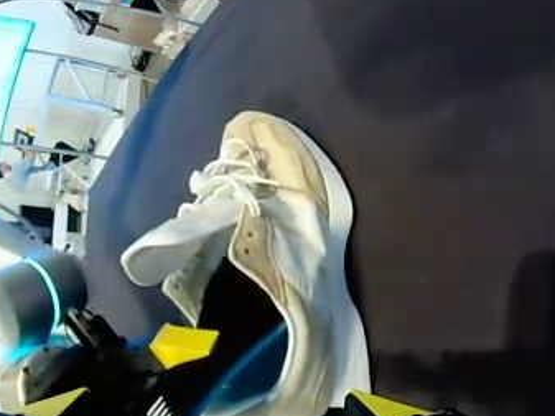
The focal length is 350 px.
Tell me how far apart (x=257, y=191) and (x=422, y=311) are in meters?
0.145

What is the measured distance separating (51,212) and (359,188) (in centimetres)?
447.1

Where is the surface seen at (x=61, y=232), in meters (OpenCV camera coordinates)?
(-2.496, 0.218, 3.502)

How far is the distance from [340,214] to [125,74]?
11.770 feet

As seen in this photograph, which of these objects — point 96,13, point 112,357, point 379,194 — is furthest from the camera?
point 96,13

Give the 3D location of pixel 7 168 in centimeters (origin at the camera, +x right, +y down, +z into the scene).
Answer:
(-294.3, -57.7, 302.2)

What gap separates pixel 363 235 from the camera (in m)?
0.271

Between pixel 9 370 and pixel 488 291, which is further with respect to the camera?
pixel 9 370

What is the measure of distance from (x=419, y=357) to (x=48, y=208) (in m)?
4.600

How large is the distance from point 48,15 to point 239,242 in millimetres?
3682

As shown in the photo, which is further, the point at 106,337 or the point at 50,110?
the point at 50,110

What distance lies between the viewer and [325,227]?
258 mm

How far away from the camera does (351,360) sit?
0.231 meters

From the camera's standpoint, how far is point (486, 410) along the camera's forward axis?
0.544ft

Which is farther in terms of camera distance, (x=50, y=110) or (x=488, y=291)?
(x=50, y=110)

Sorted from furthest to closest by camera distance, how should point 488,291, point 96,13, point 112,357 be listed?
point 96,13 > point 112,357 > point 488,291

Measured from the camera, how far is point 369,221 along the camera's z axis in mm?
268

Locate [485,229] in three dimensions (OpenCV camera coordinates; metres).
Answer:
(0.137, 0.008, 0.200)

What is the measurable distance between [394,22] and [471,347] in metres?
0.269

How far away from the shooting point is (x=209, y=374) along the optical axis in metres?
0.176

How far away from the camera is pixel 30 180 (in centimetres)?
320.4

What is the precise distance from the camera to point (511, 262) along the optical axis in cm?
18.2

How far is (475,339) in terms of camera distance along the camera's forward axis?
0.615 feet
